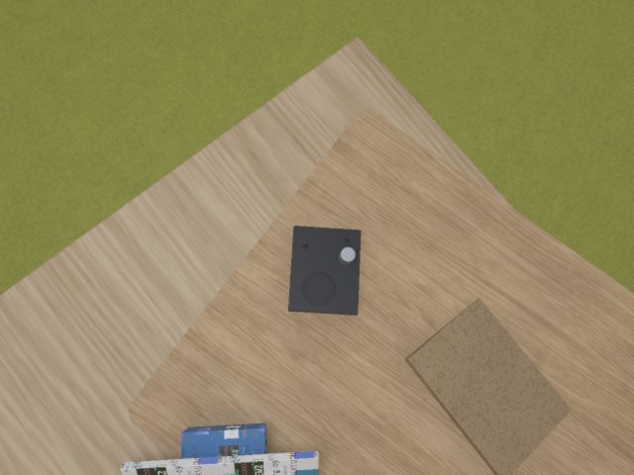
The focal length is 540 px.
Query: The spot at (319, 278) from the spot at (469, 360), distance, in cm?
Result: 17.6 cm
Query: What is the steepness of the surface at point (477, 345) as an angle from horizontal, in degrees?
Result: 10°
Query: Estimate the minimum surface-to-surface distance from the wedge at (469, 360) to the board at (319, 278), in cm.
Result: 6.7 cm
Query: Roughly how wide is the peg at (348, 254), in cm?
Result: 1.5 cm
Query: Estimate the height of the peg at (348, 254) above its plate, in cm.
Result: 2.0 cm
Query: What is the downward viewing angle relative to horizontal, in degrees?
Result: 77°
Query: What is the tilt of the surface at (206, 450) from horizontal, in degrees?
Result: 0°
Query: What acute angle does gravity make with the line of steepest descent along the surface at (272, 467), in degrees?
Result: 46°
